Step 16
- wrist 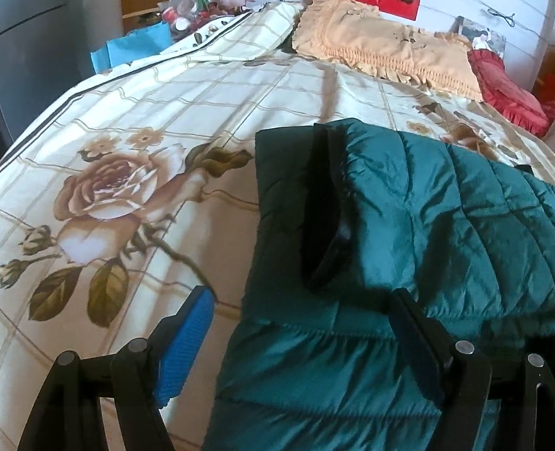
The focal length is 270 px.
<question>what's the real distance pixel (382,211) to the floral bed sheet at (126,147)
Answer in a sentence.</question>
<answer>The segment joining pixel (382,211) and the floral bed sheet at (126,147) has a length of 0.316m.</answer>
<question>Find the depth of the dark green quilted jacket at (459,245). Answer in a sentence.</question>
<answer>The dark green quilted jacket at (459,245) sits 0.126m from the camera.</answer>
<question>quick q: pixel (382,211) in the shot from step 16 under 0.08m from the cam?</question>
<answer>No.</answer>
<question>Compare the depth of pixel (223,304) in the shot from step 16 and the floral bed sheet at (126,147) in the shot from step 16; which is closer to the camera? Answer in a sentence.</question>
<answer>Comparing pixel (223,304) in the shot from step 16 with the floral bed sheet at (126,147) in the shot from step 16, the nearer to the camera is pixel (223,304) in the shot from step 16.</answer>
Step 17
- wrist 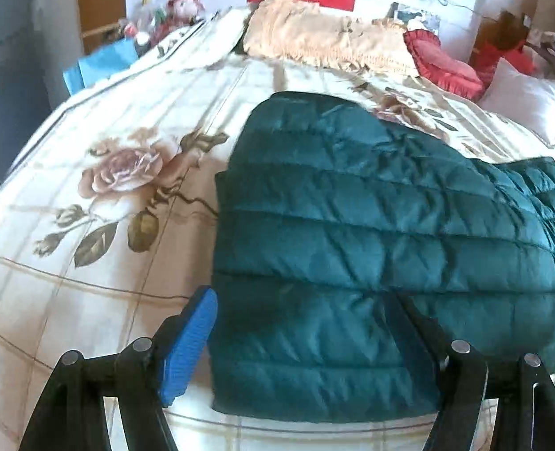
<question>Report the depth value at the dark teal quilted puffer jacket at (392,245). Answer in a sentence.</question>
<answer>Seen from the camera, the dark teal quilted puffer jacket at (392,245) lies at a depth of 0.158m.</answer>
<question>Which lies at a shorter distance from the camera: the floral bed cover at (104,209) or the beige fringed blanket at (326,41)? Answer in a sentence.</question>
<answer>Between the floral bed cover at (104,209) and the beige fringed blanket at (326,41), the one closer to the camera is the floral bed cover.</answer>
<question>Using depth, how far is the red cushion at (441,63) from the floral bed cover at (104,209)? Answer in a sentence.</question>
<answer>distance from the red cushion at (441,63) to the floral bed cover at (104,209) is roughly 1.155m</answer>
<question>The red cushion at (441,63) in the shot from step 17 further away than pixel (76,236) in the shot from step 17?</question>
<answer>Yes.</answer>
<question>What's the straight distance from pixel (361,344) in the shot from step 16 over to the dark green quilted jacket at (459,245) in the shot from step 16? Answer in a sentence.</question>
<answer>Pixel (361,344) in the shot from step 16 and the dark green quilted jacket at (459,245) in the shot from step 16 sit about 0.076m from each other.</answer>
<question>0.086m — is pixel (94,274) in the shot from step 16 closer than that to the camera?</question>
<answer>No.</answer>
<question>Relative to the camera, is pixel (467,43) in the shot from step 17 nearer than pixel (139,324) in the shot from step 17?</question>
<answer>No.</answer>
